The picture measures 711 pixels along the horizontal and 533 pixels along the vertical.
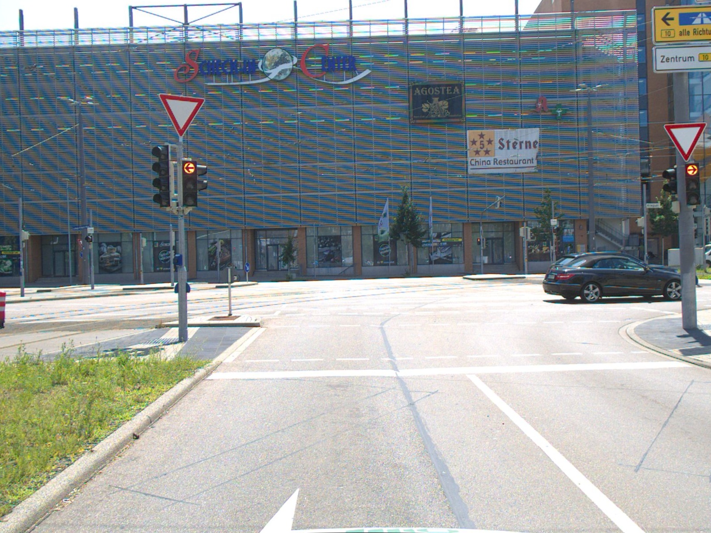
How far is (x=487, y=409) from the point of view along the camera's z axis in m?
7.39

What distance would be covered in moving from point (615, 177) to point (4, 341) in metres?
63.7

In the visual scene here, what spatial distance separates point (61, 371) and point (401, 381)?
177 inches

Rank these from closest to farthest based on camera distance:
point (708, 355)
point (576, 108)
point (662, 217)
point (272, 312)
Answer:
point (708, 355) < point (272, 312) < point (662, 217) < point (576, 108)

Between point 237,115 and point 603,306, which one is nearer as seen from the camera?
point 603,306

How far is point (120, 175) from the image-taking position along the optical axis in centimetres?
6962

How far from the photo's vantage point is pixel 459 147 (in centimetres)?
6878

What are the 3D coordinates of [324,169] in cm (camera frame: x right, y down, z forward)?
(-302, -894, 6901)

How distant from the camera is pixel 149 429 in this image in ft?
21.3

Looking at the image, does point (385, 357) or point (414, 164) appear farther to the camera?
point (414, 164)

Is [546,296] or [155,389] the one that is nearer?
[155,389]

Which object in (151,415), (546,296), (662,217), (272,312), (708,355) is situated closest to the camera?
(151,415)

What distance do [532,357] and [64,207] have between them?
66952mm

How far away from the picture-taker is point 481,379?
9.13 metres

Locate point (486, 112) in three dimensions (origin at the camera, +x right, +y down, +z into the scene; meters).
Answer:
(13.46, -15.15, 73.59)

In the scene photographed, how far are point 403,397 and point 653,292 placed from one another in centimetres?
1689

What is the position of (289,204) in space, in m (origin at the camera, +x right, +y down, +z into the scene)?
(-6.31, -5.68, 69.23)

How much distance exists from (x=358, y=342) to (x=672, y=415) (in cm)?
681

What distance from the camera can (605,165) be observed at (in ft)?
225

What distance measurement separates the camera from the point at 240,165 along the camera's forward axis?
2725 inches

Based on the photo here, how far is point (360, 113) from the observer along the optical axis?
68.8 metres

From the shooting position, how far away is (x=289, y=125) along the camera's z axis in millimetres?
69036

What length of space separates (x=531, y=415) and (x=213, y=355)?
19.7ft
